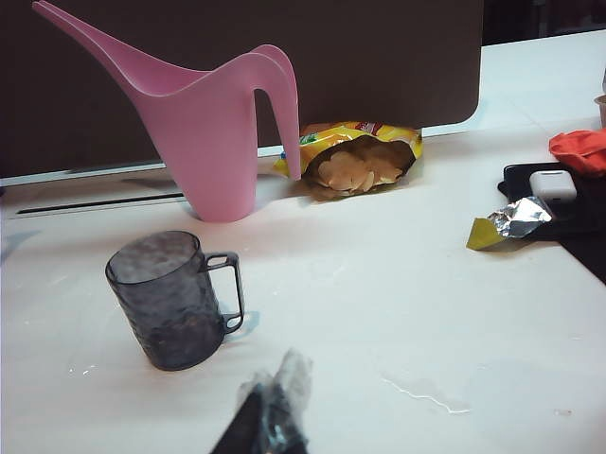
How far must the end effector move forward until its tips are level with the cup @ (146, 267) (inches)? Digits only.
9.3
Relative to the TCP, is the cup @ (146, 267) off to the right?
no
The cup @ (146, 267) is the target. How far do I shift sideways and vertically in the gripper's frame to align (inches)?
5.4 left, 5.7 down
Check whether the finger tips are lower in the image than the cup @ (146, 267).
yes
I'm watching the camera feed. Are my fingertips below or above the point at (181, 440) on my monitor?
above
